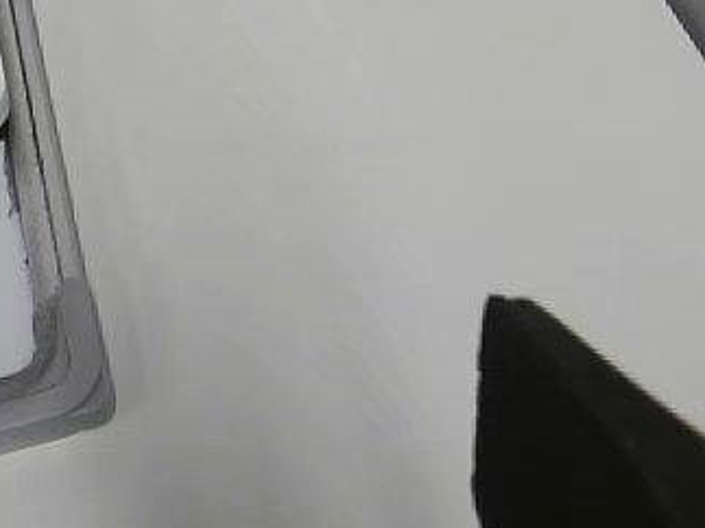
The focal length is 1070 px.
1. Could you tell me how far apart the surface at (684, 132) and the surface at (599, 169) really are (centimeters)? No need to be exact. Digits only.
4
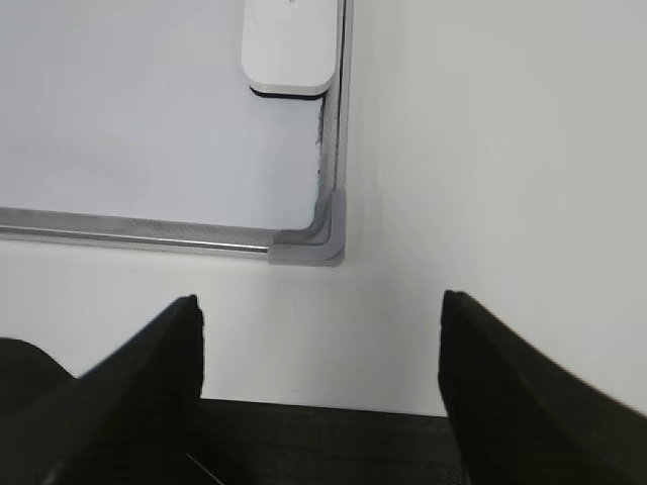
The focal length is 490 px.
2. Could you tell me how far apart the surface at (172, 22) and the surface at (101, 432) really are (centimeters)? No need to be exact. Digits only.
35
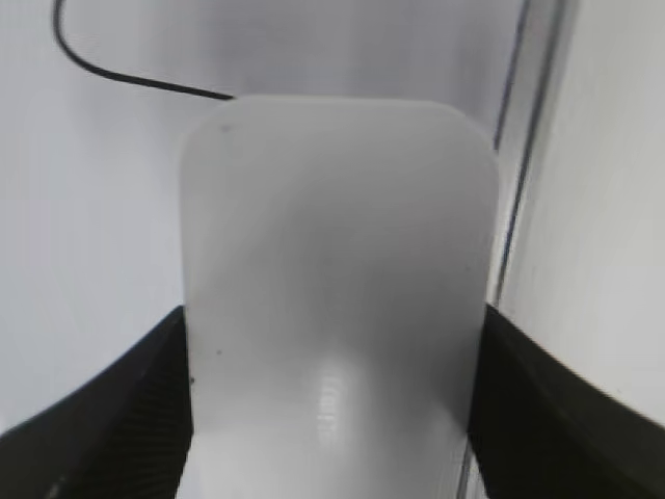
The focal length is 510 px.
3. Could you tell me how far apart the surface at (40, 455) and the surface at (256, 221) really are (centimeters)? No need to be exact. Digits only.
5
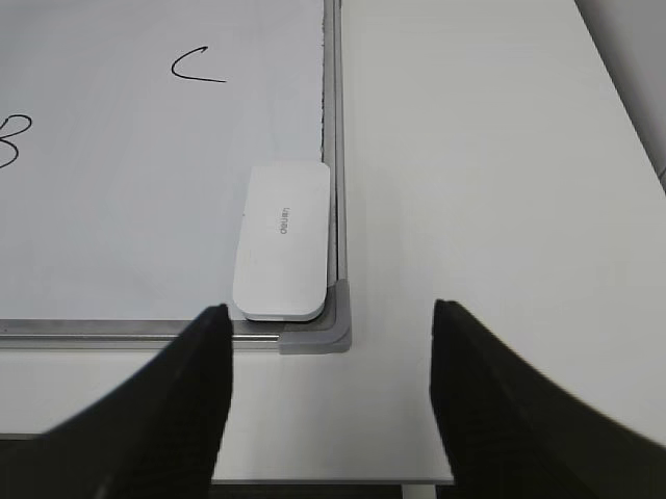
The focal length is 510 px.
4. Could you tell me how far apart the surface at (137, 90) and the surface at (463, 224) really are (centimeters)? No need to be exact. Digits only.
33
